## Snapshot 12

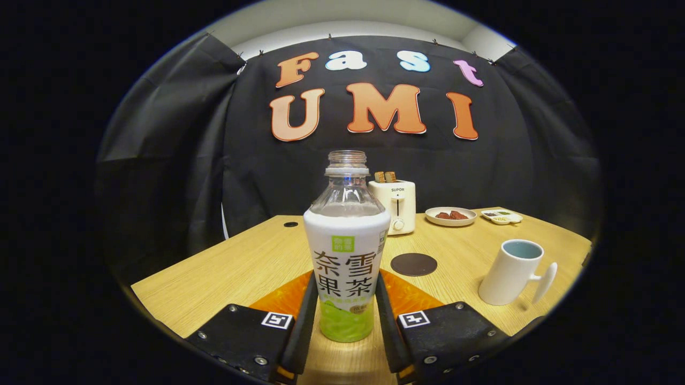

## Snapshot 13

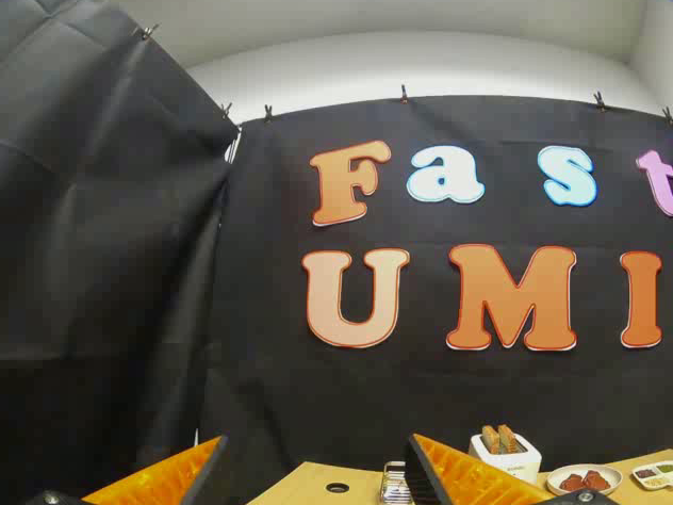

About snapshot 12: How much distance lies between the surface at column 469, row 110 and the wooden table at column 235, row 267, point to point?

It comes to 113 cm.

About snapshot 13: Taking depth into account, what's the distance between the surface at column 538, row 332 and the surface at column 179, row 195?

Approximately 106 cm.

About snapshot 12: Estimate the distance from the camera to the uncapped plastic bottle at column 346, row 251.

9 cm or so.

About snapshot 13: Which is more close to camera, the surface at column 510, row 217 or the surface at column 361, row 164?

The surface at column 510, row 217 is closer.

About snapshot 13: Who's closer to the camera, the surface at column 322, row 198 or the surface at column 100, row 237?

Looks like the surface at column 100, row 237.

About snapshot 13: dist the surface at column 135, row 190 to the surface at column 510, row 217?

Around 99 cm.

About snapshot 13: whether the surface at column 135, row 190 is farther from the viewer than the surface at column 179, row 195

no

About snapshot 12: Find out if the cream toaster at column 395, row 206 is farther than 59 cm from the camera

no

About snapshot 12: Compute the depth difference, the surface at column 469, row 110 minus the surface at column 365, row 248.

The surface at column 469, row 110 is farther by 53 cm.

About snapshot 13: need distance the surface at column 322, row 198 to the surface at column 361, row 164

roughly 19 cm

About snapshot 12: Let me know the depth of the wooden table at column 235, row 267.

It's 27 cm away.

